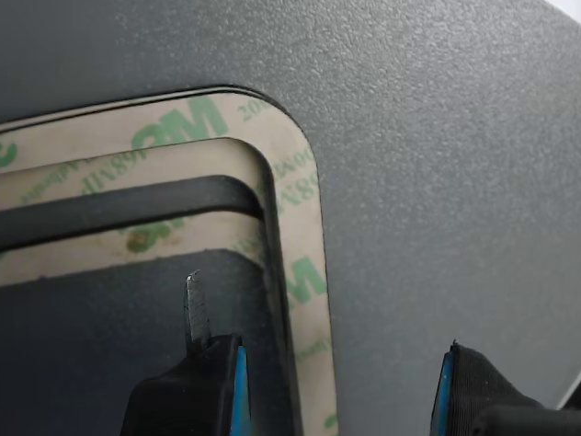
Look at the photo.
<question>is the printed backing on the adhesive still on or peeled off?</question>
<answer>still on</answer>
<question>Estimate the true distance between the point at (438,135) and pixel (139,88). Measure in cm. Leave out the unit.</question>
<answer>8.5</answer>
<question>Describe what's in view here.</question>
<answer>A close-up of a dark grey, finely textured surface, with tan adhesive backing carrying green 3M print along the rounded corner of a frame. Another tan strip and a darker area sit inside that corner. Two black gripper fingers with blue inner faces come in from the bottom edge, and the left one has a thin dark blade-like tip.</answer>
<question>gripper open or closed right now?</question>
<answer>open</answer>
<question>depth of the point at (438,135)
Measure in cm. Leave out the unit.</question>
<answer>17.6</answer>
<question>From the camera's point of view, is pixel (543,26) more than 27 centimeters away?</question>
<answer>no</answer>
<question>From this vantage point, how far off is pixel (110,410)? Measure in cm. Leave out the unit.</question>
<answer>20.2</answer>
